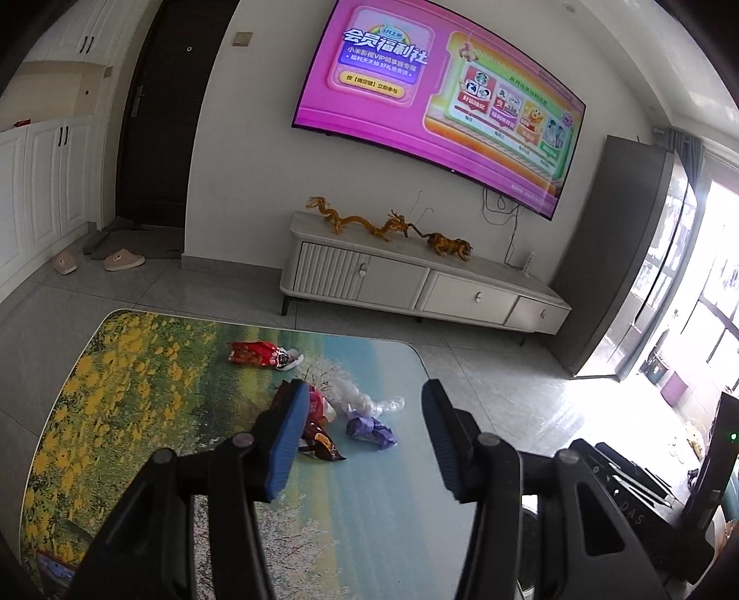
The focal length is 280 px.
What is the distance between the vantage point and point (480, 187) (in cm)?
136.9

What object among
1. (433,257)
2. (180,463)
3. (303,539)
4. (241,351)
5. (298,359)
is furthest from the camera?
(433,257)

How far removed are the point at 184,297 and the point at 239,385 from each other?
42.18 inches

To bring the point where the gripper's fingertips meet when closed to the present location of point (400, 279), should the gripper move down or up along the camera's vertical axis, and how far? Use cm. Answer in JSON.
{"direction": "up", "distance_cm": 17.6}

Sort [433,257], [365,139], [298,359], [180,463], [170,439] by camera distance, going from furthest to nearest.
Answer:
1. [433,257]
2. [365,139]
3. [298,359]
4. [170,439]
5. [180,463]

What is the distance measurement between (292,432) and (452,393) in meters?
1.18

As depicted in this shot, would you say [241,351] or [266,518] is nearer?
[266,518]

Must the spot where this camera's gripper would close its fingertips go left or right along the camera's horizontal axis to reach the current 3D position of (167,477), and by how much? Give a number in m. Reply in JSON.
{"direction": "left", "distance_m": 0.055}

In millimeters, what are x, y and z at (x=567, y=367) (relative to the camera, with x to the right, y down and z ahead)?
(1410, 393, 1584)

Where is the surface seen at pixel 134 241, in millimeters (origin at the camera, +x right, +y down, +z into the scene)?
(-1573, -475, 1413)

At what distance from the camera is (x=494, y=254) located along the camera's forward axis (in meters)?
1.62

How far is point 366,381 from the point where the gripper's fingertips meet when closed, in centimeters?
30.4

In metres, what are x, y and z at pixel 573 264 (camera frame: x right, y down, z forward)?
(1.510, -0.338, 1.633)

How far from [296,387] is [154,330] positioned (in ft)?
1.34

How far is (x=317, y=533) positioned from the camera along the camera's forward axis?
0.22 metres

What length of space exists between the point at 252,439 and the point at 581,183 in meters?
2.27

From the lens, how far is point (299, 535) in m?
0.21

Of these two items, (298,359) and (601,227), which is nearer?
(298,359)

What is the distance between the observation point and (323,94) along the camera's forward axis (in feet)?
3.07

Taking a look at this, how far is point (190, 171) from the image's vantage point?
1.08 metres

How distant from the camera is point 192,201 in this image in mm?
1168

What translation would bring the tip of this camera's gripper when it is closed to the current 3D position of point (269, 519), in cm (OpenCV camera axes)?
(-9.6, 17.4, 8.5)

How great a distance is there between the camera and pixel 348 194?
126.8 cm

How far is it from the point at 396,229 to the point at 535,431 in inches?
46.02

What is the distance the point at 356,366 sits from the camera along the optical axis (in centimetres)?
44.8

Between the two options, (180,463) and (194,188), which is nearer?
(180,463)

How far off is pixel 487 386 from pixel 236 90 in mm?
1856
